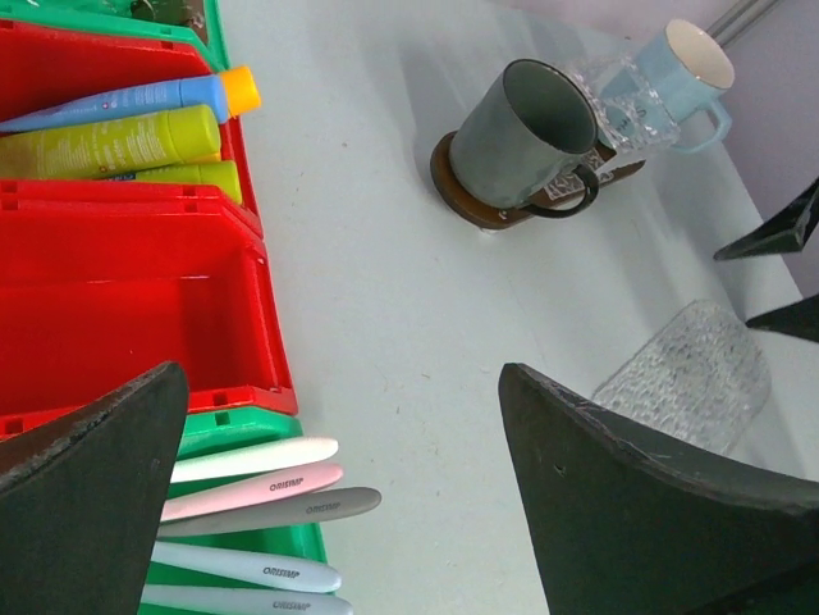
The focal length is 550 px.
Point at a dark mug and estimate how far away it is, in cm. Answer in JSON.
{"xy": [507, 128], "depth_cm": 40.7}
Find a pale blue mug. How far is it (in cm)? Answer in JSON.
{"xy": [683, 63], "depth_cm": 49.2}
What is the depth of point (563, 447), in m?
0.106
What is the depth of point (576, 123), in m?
0.443
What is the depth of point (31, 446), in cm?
9.0
